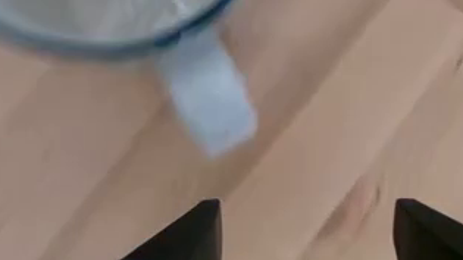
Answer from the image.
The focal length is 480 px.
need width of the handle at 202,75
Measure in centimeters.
around 1.8 centimeters
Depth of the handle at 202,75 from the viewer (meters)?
around 0.115 meters
